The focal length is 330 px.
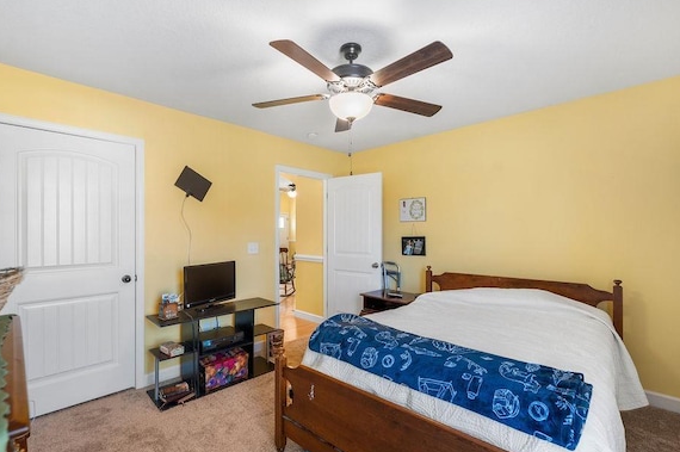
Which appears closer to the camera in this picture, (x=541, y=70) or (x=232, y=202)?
(x=541, y=70)

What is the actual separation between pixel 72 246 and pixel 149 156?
95 centimetres

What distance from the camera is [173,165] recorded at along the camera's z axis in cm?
312

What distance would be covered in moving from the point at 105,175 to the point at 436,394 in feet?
9.57

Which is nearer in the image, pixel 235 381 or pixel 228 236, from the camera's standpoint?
pixel 235 381

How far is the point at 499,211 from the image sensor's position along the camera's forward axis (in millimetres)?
3395

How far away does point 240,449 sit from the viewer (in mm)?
2060

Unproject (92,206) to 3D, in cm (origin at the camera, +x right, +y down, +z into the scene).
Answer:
(-200, -15, 268)

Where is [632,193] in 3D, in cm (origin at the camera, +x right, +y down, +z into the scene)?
(233, -25, 268)

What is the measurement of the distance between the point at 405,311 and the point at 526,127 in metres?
2.13

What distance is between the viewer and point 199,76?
2.50 m

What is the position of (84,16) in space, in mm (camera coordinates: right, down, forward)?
(-1389, -1136, 1835)

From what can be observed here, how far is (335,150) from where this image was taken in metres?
4.64

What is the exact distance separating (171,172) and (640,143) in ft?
13.0

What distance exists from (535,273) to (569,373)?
79.8 inches

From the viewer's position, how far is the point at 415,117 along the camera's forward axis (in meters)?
3.33

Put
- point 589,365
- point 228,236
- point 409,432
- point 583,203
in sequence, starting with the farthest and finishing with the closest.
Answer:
point 228,236, point 583,203, point 589,365, point 409,432

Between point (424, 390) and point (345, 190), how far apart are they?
3103 mm

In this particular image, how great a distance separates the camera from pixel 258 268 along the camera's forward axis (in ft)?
12.2

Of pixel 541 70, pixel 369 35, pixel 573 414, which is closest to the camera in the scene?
pixel 573 414

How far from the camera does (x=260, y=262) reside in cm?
376

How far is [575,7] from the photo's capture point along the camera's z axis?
1.77m

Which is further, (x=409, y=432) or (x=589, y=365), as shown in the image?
(x=589, y=365)
